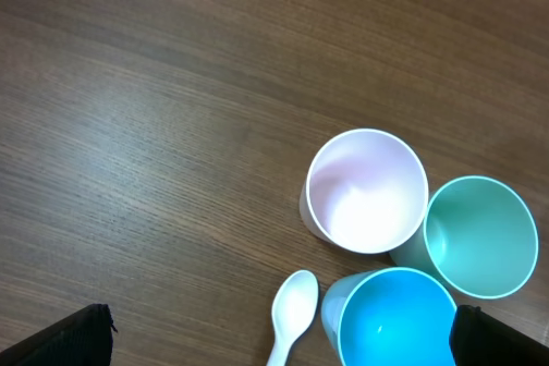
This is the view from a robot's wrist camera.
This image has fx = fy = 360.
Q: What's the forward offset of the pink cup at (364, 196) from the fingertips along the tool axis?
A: 0.189 m.
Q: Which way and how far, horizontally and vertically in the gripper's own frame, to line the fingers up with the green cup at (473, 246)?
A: Right by 0.143 m, then down by 0.078 m.
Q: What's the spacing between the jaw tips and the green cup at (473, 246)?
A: 0.222 m.
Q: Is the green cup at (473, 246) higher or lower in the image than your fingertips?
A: Higher.
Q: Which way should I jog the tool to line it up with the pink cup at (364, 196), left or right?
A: Right.
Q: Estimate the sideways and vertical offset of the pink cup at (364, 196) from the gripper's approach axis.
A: Right by 0.066 m, then down by 0.055 m.
